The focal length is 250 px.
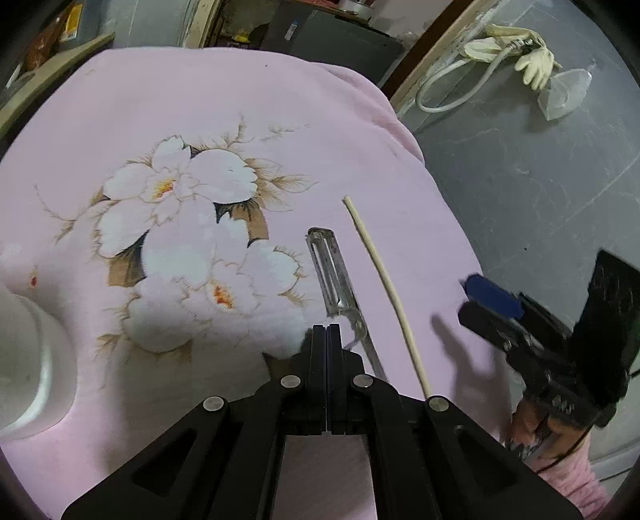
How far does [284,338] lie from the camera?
4.37 inches

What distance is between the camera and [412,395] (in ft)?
0.405

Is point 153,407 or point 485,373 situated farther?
point 485,373

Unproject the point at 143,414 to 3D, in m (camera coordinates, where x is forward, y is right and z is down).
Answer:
(0.064, -0.071, 0.061)

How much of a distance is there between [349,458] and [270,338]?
0.241 feet

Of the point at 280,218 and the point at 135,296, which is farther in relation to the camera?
the point at 280,218

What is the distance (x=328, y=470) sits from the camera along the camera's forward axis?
8.4cm

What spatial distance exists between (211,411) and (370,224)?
0.155 meters

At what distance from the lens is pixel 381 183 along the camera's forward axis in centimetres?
21.2

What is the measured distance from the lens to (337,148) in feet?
0.695

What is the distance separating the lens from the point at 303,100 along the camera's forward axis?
23.2cm

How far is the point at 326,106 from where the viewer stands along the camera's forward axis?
24.5 cm

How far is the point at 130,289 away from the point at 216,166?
93 mm

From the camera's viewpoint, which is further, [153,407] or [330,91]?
[330,91]

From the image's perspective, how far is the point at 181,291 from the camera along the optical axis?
9.7 cm

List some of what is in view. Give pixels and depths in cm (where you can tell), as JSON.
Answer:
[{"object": "single pale chopstick", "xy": [384, 274], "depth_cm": 15.7}, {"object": "hose", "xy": [478, 85], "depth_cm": 50.6}, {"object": "white cup-like holder", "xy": [28, 351]}, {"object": "pink flowered cloth", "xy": [159, 120], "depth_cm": 13.8}, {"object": "metal peeler", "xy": [334, 275], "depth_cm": 14.2}]

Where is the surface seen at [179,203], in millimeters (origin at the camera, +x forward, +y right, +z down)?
(117, -77, -32)

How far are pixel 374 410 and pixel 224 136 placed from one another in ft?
0.618
